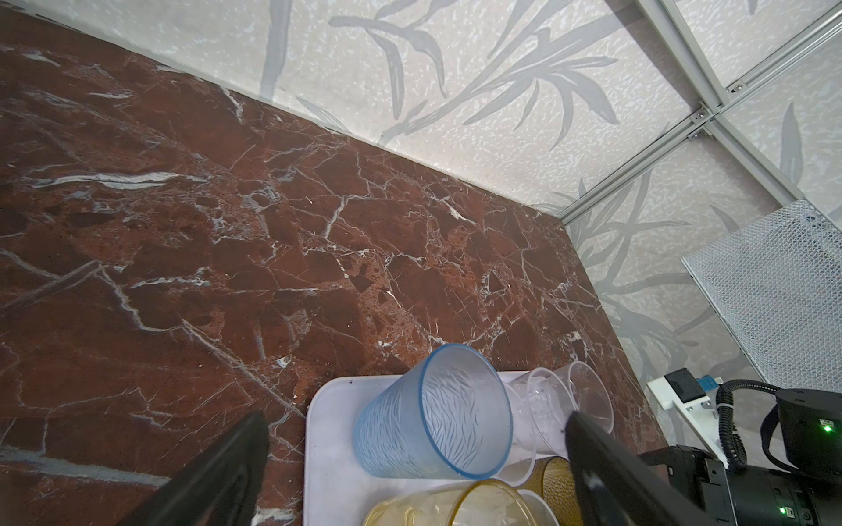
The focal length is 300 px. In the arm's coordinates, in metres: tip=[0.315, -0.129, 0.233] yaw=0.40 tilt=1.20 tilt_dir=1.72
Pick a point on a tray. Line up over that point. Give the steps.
Tray: pixel (343, 492)
Where the gripper would land: (269, 481)
Offset right in the image ~ 0.062 m
Offset up in the image ~ -0.007 m
Image right, in the arm's axes = (cos(yaw), sin(yaw)) = (cos(0.40), sin(0.40)) = (0.921, 0.389)
Image up, in the arm's axes = (-sin(yaw), cos(yaw)) = (-0.389, 0.921)
Move = offset right * image right + offset up * image up = 0.062 * (0.921, 0.389) + (-0.007) * (-0.389, 0.921) = (0.060, 0.018) m
Target = tip + move = (0.315, -0.129) + (0.060, 0.018) = (0.375, -0.111) m
Length of the move = sqrt(0.060**2 + 0.018**2) = 0.063 m
Lined up before the move (within 0.02 m)? 0.063 >= 0.02, so no
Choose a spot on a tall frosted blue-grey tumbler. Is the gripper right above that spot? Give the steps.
Tall frosted blue-grey tumbler: pixel (448, 419)
Where the gripper would land: (269, 481)
Offset right in the image ~ 0.124 m
Offset up in the image ~ 0.041 m
Image right, in the arm's axes = (cos(yaw), sin(yaw)) = (cos(0.40), sin(0.40)) = (0.921, 0.389)
Image up, in the arm's axes = (-sin(yaw), cos(yaw)) = (-0.389, 0.921)
Move = offset right * image right + offset up * image up = 0.124 * (0.921, 0.389) + 0.041 * (-0.389, 0.921) = (0.098, 0.086) m
Target = tip + move = (0.315, -0.129) + (0.098, 0.086) = (0.413, -0.043) m
Length of the move = sqrt(0.098**2 + 0.086**2) = 0.130 m
Lined up (within 0.02 m)? 0.130 >= 0.02, so no
